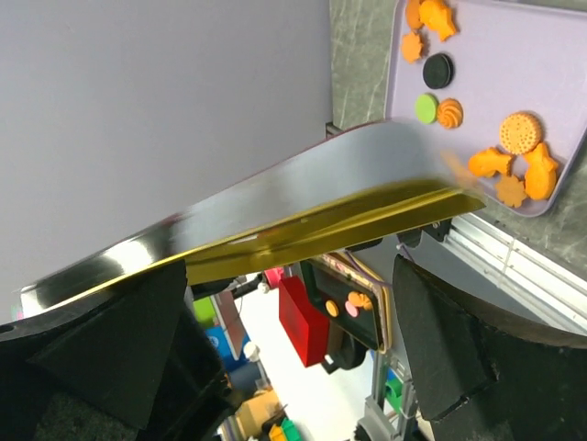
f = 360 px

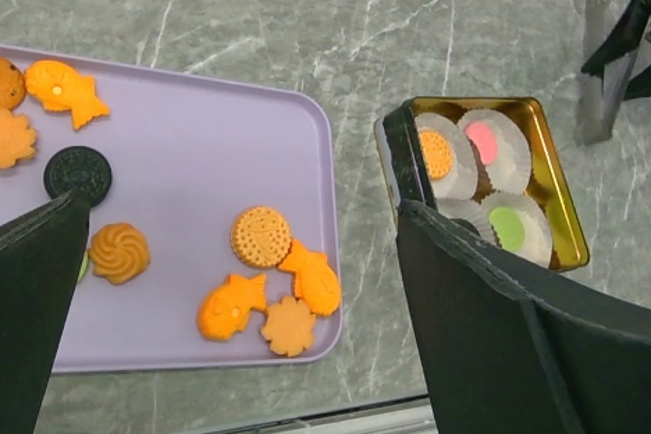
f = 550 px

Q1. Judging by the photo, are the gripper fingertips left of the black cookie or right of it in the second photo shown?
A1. right

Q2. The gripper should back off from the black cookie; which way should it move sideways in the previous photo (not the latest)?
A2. left

